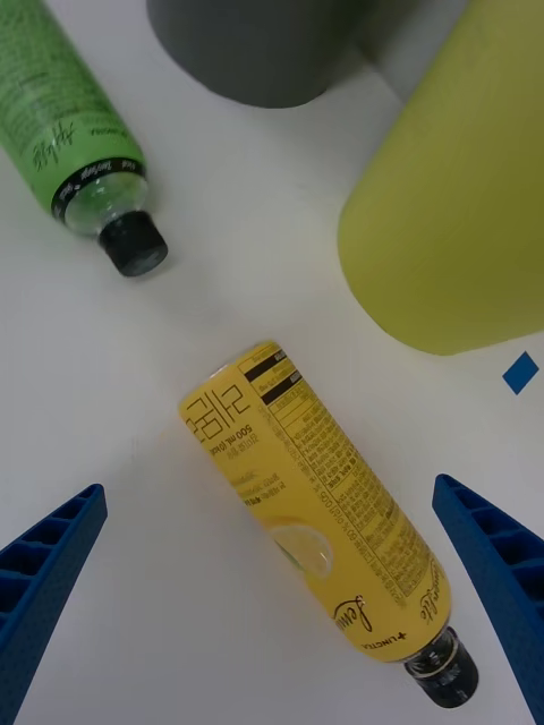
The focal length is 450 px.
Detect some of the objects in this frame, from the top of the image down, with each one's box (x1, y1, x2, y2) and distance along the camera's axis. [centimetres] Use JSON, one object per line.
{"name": "green bottle", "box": [0, 0, 168, 276], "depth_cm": 21.3}
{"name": "yellow bottle", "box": [339, 0, 544, 355], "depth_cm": 23.1}
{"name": "dark gray cylinder", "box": [147, 0, 374, 108], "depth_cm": 29.4}
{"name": "yellow bottle", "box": [179, 342, 477, 707], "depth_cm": 20.5}

